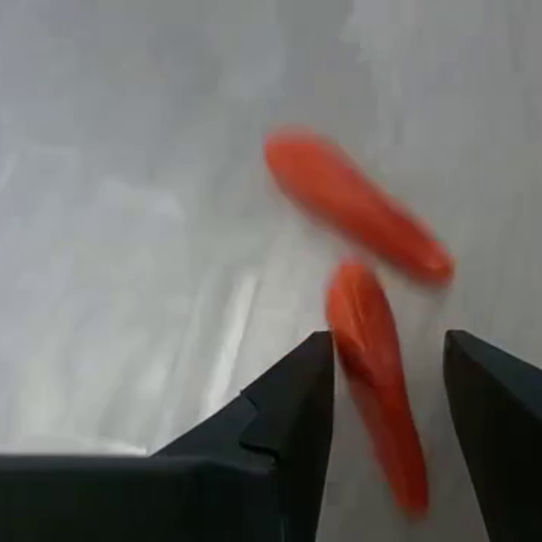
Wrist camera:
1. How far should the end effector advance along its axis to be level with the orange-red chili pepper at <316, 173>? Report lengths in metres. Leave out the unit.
0.038
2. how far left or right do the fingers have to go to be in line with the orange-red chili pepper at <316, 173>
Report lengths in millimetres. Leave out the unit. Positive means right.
-17
